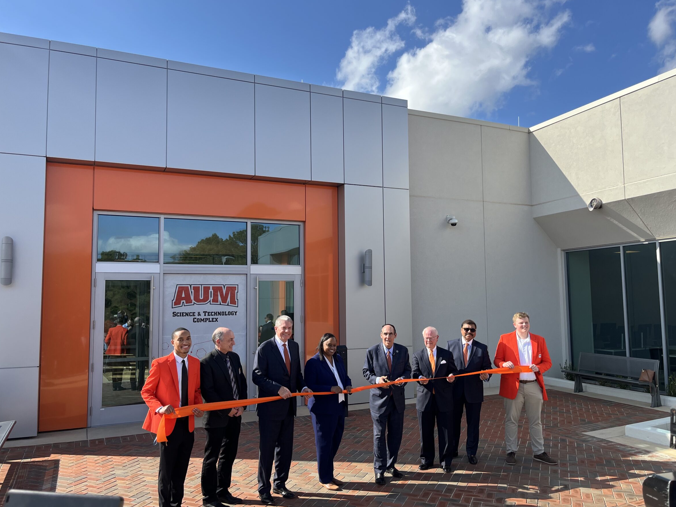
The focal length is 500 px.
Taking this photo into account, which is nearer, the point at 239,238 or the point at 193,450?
the point at 193,450

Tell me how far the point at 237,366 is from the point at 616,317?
32.5 feet

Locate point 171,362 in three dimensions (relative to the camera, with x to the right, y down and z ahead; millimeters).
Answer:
(-1585, 1035, 4784)

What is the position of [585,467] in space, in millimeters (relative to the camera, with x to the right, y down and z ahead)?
(3015, 2604, 6042)

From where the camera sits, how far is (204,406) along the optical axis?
15.7 ft

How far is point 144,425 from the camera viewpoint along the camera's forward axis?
4.59 metres

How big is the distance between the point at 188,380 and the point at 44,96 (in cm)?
606

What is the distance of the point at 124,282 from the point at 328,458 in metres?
5.21

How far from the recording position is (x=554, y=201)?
487 inches

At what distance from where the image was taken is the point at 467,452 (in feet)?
20.8

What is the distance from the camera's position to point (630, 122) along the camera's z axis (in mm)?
10511

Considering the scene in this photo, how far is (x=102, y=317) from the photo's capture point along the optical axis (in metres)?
8.52

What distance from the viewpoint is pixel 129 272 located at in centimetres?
880

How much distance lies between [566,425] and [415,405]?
2.82 metres

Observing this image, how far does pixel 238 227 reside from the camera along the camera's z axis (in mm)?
9722

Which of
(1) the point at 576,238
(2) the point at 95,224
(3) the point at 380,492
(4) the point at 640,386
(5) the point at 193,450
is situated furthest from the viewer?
(1) the point at 576,238

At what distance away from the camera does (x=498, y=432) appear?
7.66 meters

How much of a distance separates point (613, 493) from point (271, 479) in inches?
145

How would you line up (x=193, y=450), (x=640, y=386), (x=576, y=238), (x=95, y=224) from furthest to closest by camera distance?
(x=576, y=238) > (x=640, y=386) > (x=95, y=224) > (x=193, y=450)

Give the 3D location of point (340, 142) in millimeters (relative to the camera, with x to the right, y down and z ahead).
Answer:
(53, -2291, 10356)

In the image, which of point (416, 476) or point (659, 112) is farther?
point (659, 112)

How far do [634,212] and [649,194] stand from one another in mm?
662

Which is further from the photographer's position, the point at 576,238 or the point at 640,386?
the point at 576,238
